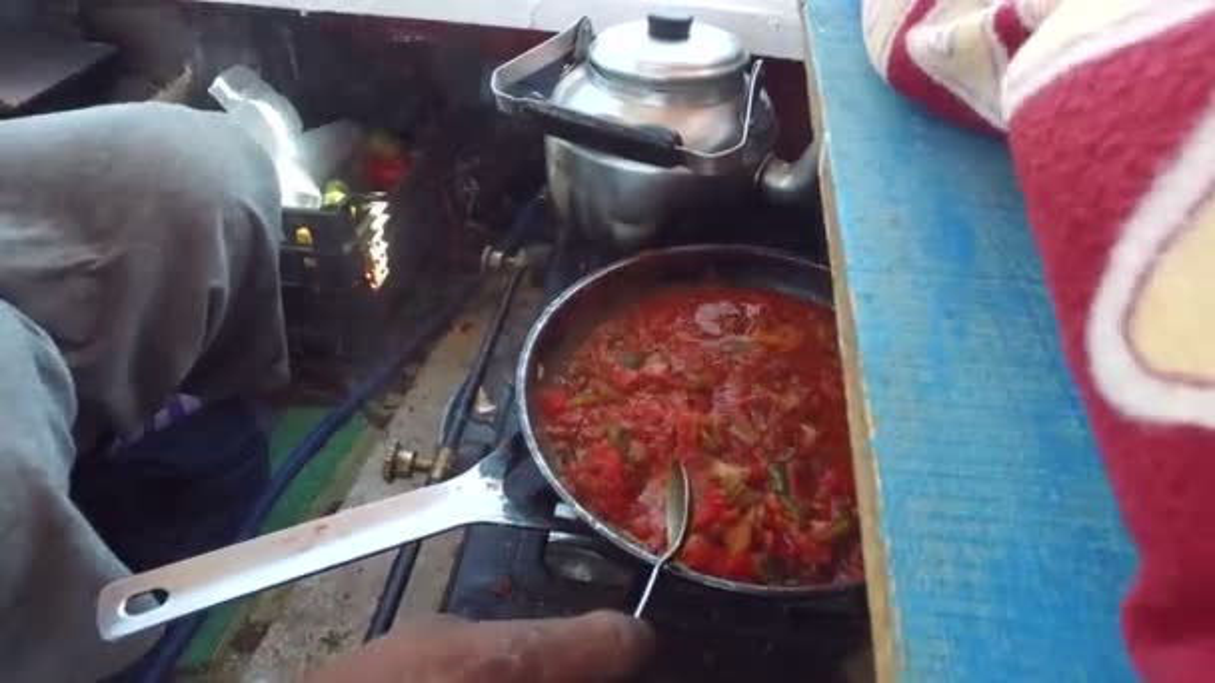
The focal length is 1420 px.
Before I pick it up, is the metal kettle wider than 400 mm?
nope
What's the physical length of the frying pan in millimeters? No need to be exact. Tell me briefly.
Estimated 481 mm.
The kettle lid: how long in millimeters? No need to be exact. Tell me briefly.
Maybe 112 mm.
What is the depth value of the metal kettle in millimeters? No need to be exact. Answer in a sentence.
The camera is 977 mm from the metal kettle.
If you measured straight from the frying pan at pixel (488,474) to the kettle lid at pixel (668,50) with a ruler, what would you get in millimeters? No need to be exact. Answer in a sentence.
They're about 338 mm apart.
